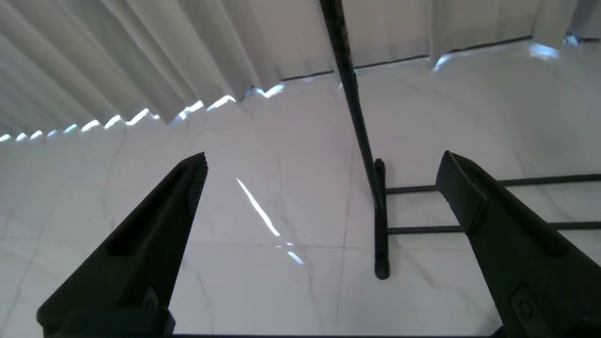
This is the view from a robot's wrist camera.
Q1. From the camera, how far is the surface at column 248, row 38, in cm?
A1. About 135.3 centimeters

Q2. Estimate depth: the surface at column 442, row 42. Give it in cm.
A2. About 124.8 centimeters

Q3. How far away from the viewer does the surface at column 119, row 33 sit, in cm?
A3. About 134.6 centimeters

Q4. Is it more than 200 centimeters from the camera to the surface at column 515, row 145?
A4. No

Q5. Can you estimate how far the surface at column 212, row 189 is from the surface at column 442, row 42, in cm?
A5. About 111.9 centimeters

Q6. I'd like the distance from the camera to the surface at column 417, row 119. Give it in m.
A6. About 1.124 meters

